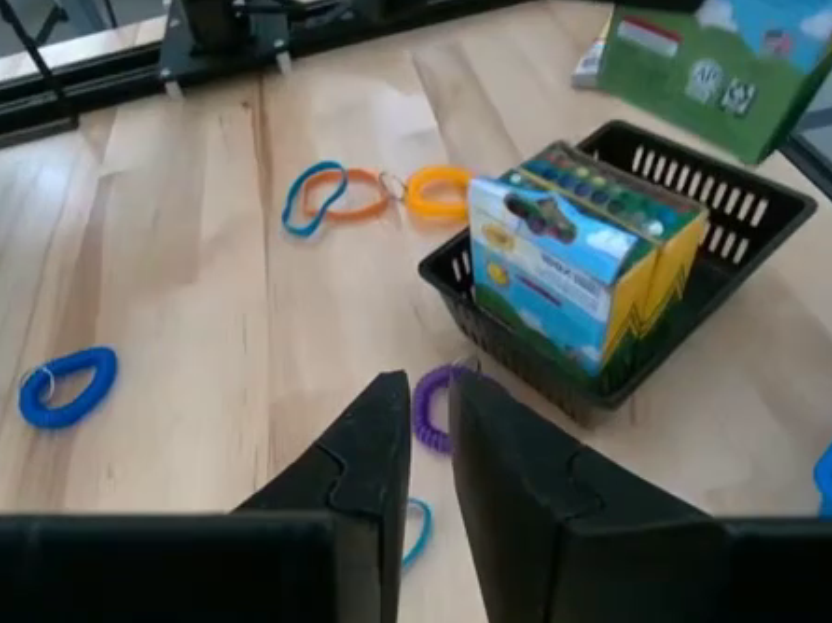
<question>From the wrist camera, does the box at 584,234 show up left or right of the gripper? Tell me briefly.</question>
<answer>right</answer>
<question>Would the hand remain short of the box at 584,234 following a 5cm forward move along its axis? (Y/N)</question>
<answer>Y.</answer>
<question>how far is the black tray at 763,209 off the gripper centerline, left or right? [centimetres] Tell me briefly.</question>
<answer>Maybe 17.6cm right.</answer>
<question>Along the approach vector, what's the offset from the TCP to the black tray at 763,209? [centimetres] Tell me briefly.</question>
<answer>Estimated 19.0cm.</answer>
